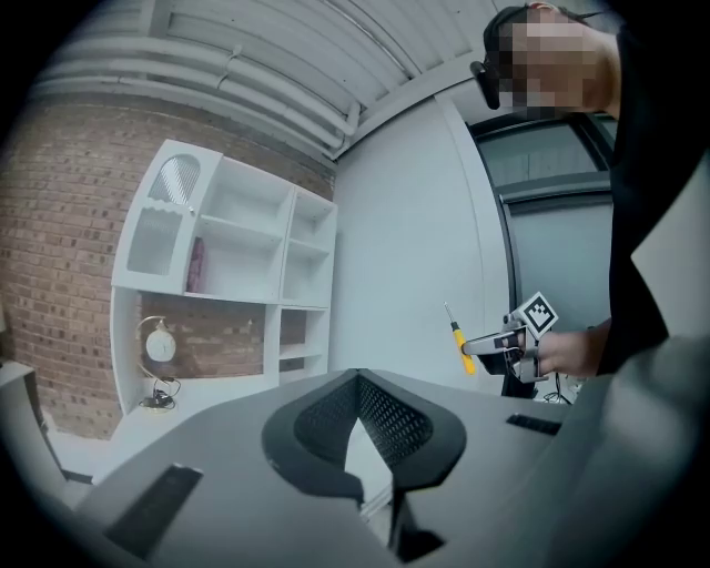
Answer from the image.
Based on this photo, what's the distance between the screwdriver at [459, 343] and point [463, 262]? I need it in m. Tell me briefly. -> Looks like 0.485 m.
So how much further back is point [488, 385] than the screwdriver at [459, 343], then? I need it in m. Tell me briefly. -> Point [488, 385] sits 0.196 m further back.
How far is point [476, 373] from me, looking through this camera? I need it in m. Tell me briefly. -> 0.544 m, roughly.
